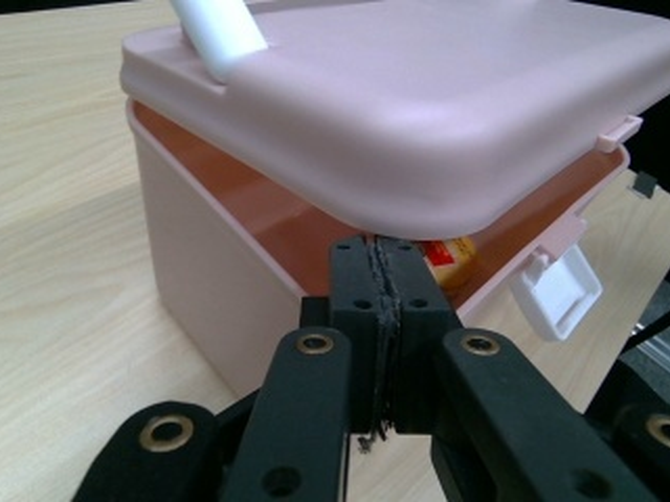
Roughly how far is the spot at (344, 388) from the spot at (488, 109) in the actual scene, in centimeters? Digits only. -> 7.0
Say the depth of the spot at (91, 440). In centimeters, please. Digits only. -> 21.0
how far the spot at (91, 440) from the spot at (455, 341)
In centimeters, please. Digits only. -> 20.6
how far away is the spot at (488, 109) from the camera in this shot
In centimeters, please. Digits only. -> 9.9
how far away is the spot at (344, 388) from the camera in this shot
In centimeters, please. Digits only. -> 6.1
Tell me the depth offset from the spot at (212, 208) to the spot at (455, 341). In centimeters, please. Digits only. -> -7.2
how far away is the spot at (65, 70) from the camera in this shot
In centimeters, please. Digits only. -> 40.1
